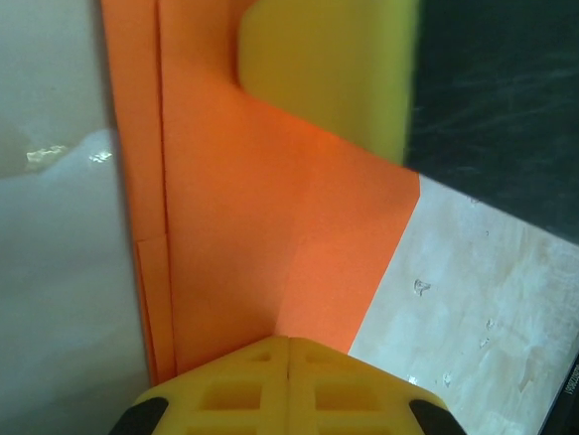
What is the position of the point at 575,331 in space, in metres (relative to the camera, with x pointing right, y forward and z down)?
(0.262, 0.357, 0.104)

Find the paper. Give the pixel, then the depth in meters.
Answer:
(253, 222), 0.085 meters

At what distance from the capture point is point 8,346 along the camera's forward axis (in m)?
0.058

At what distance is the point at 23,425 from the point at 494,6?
0.282 feet

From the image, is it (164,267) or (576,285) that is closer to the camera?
(164,267)

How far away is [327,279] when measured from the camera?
0.106 meters

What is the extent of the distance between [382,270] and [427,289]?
0.033 m

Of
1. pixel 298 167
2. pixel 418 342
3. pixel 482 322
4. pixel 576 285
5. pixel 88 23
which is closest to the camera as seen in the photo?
pixel 88 23

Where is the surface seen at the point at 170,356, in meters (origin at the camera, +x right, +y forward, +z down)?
(-0.023, 0.076, 0.027)

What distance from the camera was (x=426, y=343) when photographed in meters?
0.153

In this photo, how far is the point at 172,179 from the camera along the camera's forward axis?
0.071 meters

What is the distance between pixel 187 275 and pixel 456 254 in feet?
0.406

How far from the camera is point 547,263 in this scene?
265 millimetres

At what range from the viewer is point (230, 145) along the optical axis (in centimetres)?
7.8

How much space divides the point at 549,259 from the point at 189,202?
279 mm

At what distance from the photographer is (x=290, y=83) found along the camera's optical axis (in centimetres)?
6.3

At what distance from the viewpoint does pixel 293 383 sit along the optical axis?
70mm

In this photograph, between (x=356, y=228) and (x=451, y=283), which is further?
(x=451, y=283)
